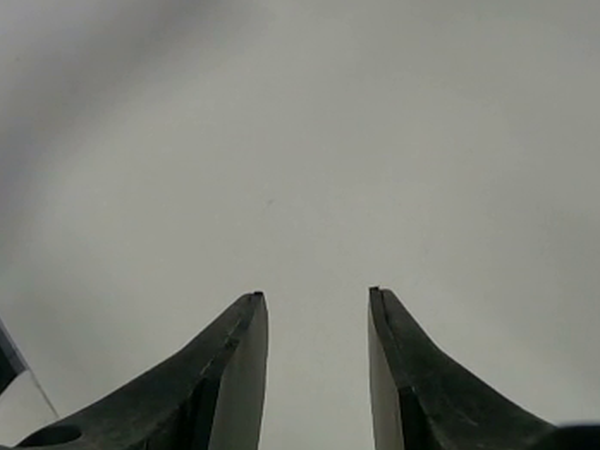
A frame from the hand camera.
viewer distance to point column 413, row 411: 8.2 cm.
camera-to-point column 88, row 208 distance: 49.2 cm.
point column 508, row 371 vs point column 327, row 35 nearer: Point column 508, row 371.
sensor-to-point column 298, row 437 distance: 35.2 cm.
distance between point column 387, row 261 and point column 327, row 35: 16.7 cm.
point column 210, row 6 distance from lens: 50.9 cm.
lens-to-point column 387, row 261 distance: 36.3 cm.
